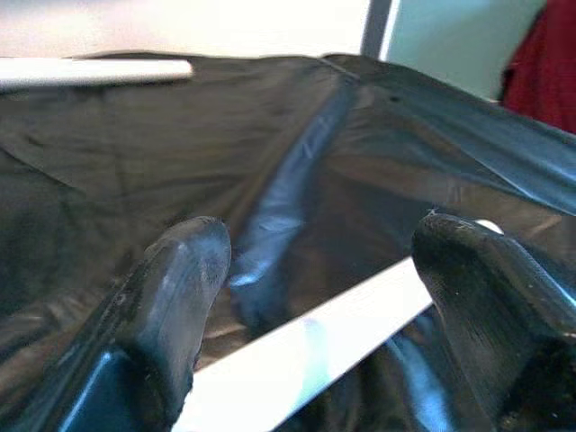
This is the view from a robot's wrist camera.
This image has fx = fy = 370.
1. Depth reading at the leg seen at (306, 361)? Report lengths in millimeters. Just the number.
130
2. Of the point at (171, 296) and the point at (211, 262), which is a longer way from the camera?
point at (211, 262)
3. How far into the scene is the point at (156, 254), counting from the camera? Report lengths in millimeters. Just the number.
72
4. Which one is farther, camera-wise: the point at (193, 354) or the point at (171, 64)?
point at (171, 64)
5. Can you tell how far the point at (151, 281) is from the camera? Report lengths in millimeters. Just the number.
65
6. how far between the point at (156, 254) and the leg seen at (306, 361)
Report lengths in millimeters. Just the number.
80
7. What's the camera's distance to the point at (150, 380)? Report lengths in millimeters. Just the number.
61
